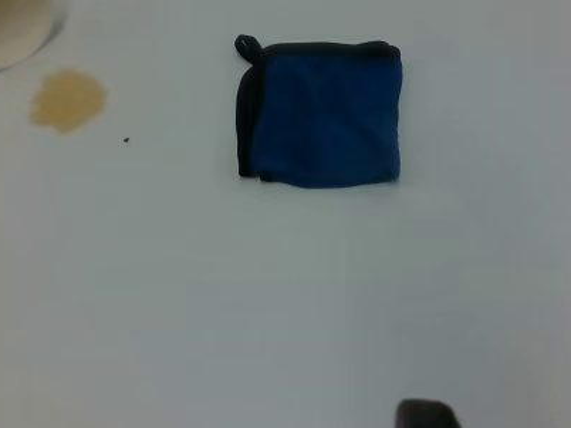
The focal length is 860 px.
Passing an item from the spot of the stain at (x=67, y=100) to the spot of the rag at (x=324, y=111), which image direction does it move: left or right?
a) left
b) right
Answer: b
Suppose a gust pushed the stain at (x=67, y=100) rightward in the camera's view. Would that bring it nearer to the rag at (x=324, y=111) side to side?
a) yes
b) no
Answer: a
